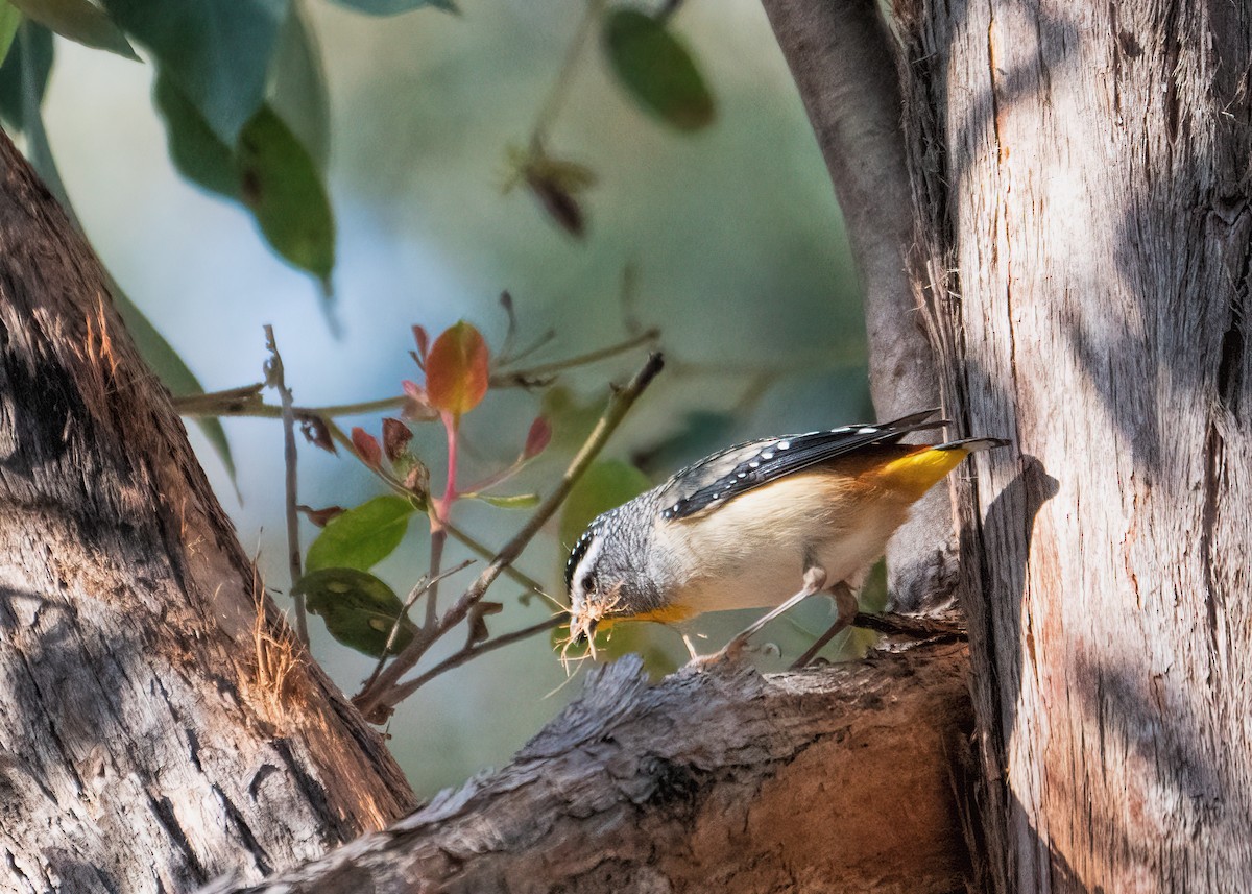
What is the distance between the bird at column 760, row 525 and the point at column 417, row 142, measured point to point in meters? Round it. Number only.
0.18
distance the point at column 993, row 718 and the green leaf at column 257, row 178
In meters, please. Round it. Number only.
0.21
From where this photo was taken, how far away is the green leaf at column 257, row 178 in meters? Round it. Number only.
0.37
Compute the depth of the point at column 1101, row 767 in camera coordinates. In meters, please. Round it. Number only.
0.24
Camera-to-bird at column 760, row 525 range in meters? Round it. Number only.
0.29
